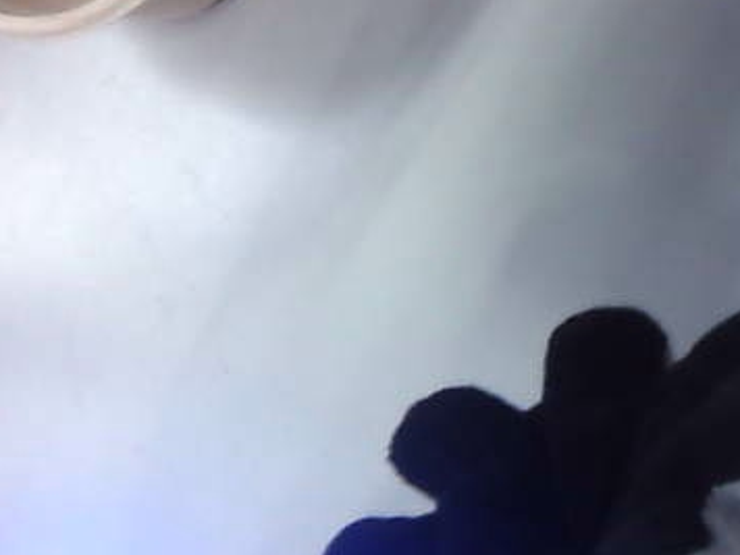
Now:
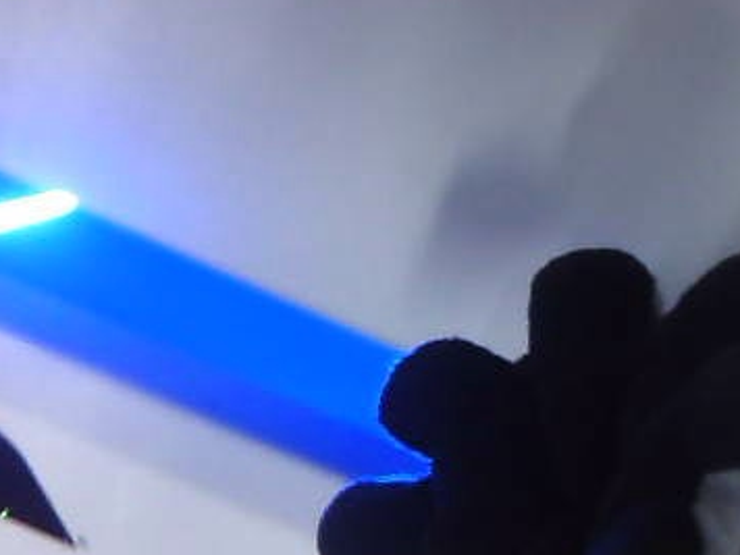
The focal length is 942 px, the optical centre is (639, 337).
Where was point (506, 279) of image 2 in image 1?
out of view
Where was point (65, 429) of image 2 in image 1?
out of view
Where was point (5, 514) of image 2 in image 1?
out of view
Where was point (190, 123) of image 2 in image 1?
out of view
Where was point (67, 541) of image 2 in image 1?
out of view
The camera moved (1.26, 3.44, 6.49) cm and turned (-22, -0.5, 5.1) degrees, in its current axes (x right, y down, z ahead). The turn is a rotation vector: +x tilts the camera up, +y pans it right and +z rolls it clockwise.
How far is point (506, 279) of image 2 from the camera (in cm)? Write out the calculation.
Same point in image 1: out of view, so can't triangulate
Depth by eye ≈ 20.1 cm
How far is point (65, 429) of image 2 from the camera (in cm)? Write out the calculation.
Same point in image 1: out of view, so can't triangulate
Depth by eye ≈ 23.2 cm
